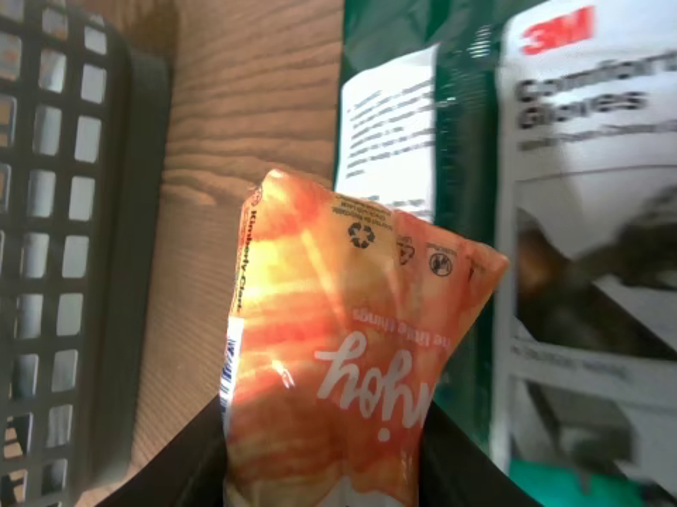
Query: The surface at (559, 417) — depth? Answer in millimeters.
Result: 103 millimeters
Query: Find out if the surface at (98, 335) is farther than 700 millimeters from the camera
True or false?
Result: false
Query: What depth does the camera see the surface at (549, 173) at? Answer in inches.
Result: 4.3 inches
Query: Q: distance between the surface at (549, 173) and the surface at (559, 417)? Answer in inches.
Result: 2.2 inches
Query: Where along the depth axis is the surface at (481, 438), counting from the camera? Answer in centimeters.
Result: 11.9 centimeters
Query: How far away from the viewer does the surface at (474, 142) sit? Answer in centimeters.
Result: 12.6 centimeters
